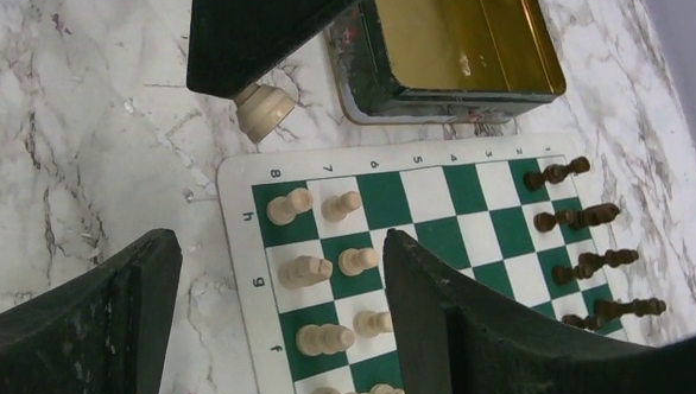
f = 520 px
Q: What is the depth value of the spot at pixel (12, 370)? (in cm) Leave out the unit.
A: 6.0
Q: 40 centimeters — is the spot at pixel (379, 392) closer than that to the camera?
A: Yes
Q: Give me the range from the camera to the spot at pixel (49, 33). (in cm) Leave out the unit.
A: 25.9
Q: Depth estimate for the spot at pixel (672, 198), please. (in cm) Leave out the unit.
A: 54.4
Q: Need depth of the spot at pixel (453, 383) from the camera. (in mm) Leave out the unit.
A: 83
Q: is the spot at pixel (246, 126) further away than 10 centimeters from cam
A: Yes
